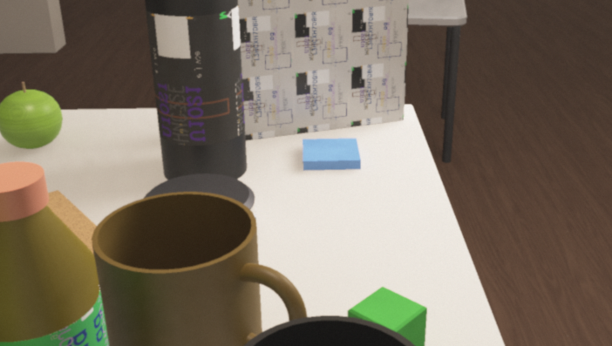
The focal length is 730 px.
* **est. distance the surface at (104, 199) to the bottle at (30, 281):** 32.5 cm
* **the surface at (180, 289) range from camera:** 36.7 cm
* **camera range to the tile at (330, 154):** 66.9 cm
